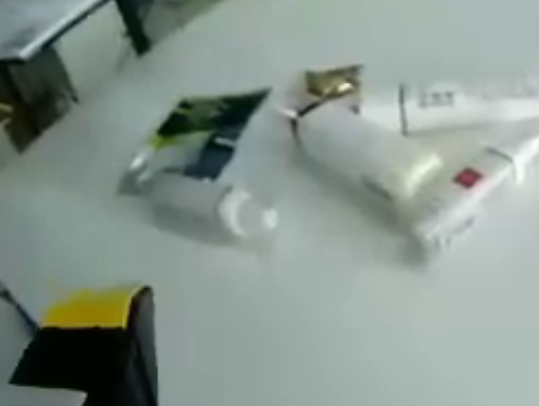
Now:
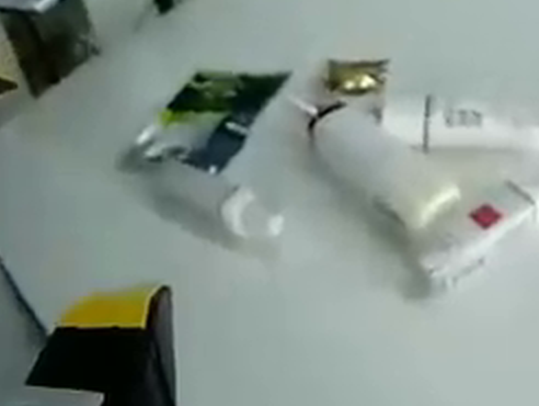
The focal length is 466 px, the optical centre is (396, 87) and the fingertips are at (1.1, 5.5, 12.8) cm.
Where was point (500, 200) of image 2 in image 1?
[480, 162]
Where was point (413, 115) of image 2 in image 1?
[389, 103]
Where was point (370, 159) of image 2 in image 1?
[354, 144]
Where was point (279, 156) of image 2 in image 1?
[267, 161]
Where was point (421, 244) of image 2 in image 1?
[410, 214]
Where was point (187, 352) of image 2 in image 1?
[177, 346]
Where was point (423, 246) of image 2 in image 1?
[412, 216]
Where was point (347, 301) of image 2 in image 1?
[341, 277]
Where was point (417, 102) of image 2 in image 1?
[391, 91]
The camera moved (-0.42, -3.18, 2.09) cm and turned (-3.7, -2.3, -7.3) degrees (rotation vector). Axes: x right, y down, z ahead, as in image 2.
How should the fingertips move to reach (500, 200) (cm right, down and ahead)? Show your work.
Match in image 1: (480, 162)
Lens distortion: small
Corrected for the turn = (480, 162) rotated by (3.7, 2.3, 7.3) degrees = (490, 143)
Shift in y = 143 - 200 = -57 px
Pixels from centre = 143 - 87 = 56 px
Depth = (focal length × move down - pixels from centre × move ahead) / shift = (466 × (-3.18) - 56 × 2.09) / (-57) = (-1481.88 - 117.04) / (-57) = -1598.92 / (-57) = 28.1 cm
Right of the camera ≈ 6.5 cm
Down from the camera ≈ 7.1 cm
From the fingertips = (right, down, depth) - fingertips = (6.5, 7.1, 28.1) - (1.1, 5.5, 12.8) = (5.4, 1.6, 15.3) cm
Would closing now pinch that exact spot? no
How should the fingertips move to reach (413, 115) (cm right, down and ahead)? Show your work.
Match in image 1: (389, 103)
Lens distortion: small
Corrected for the turn = (389, 103) rotated by (3.7, 2.3, 7.3) degrees = (408, 73)
Shift in y = 73 - 115 = -42 px
Pixels from centre = 73 - 87 = -14 px
Depth = (focal length × move down - pixels from centre × move ahead) / shift = (466 × (-3.18) - (-14) × 2.09) / (-42) = (-1481.88 - (-29.26)) / (-42) = -1452.62 / (-42) = 34.6 cm
Right of the camera = (x - centre x) × depth / focal length = (413 - 396) × 34.6 / 466 = 1.3 cm
Down from the camera = (y - centre y) × depth / focal length = (115 - 87) × 34.6 / 466 = 2.1 cm
From the fingertips = (right, down, depth) - fingertips = (1.3, 2.1, 34.6) - (1.1, 5.5, 12.8) = (0.2, -3.4, 21.8) cm
Would closing now pinch that exact spot? no
